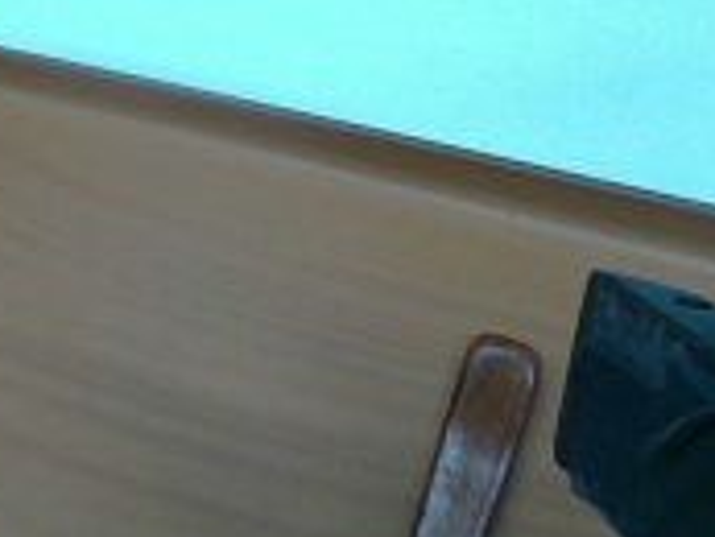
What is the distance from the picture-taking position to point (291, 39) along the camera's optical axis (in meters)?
0.278

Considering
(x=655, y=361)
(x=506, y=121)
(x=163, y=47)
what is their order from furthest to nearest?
(x=163, y=47) → (x=506, y=121) → (x=655, y=361)

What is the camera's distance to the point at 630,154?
0.249 m

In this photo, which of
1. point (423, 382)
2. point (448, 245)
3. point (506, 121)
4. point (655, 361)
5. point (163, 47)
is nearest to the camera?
point (655, 361)

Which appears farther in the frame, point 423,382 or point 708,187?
point 708,187

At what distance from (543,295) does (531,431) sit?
0.114ft

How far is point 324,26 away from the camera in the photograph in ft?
0.920

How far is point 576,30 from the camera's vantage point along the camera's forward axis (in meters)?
0.274

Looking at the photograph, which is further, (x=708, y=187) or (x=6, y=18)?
(x=6, y=18)

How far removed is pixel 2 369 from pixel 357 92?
0.415 ft

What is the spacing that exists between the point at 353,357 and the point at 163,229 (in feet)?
0.208

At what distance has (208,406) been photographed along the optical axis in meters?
0.208

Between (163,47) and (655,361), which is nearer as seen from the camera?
(655,361)

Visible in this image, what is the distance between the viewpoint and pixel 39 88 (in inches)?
10.42

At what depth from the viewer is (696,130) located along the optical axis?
252 mm

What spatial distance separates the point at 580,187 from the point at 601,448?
0.138 metres

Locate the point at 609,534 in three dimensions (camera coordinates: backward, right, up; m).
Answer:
(-0.192, 0.048, -0.053)

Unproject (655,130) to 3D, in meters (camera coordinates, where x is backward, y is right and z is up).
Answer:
(-0.253, 0.073, 0.035)

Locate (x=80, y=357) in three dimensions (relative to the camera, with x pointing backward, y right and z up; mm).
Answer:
(-216, -69, -22)

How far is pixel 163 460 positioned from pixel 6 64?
0.467 feet

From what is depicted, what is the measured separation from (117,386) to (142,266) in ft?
0.115

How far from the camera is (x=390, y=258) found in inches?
9.05

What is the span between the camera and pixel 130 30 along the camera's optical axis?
0.285 meters
